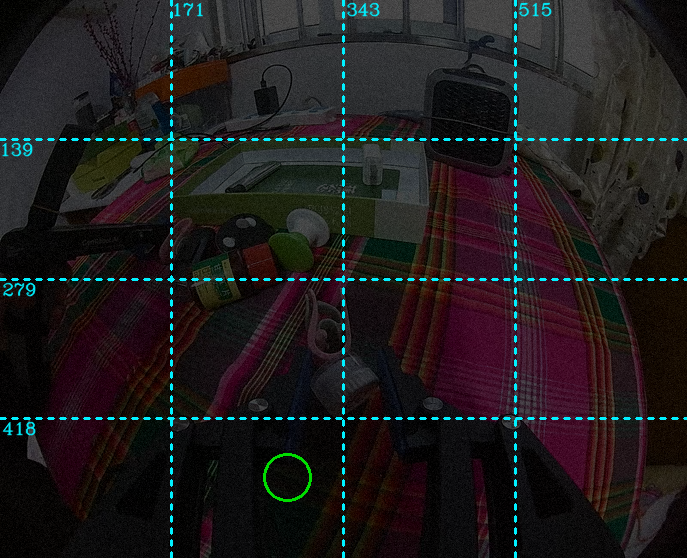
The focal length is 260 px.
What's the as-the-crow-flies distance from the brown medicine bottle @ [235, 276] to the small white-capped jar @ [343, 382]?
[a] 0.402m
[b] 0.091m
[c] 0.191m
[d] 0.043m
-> b
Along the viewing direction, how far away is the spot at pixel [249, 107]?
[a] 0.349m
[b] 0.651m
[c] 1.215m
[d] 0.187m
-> b
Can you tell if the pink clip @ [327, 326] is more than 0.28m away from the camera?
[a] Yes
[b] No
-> b
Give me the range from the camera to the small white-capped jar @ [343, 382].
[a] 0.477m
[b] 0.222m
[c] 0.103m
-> c
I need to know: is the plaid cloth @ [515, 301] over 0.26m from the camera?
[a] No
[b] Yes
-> a
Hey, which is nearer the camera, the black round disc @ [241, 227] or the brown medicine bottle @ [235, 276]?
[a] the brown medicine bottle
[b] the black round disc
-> a
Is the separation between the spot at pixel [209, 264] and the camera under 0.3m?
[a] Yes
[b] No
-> a
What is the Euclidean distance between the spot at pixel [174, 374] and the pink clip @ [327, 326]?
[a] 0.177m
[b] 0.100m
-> b
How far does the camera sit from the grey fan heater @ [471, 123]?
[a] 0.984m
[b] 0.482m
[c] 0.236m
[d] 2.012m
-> c
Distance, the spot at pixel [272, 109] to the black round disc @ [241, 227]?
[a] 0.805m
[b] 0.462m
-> b
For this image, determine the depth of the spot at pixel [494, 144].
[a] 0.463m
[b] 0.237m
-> b
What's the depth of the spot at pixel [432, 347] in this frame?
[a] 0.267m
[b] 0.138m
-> b
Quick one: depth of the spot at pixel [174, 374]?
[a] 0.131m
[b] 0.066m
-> a
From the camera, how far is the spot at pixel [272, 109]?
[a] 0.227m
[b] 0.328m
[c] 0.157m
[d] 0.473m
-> d
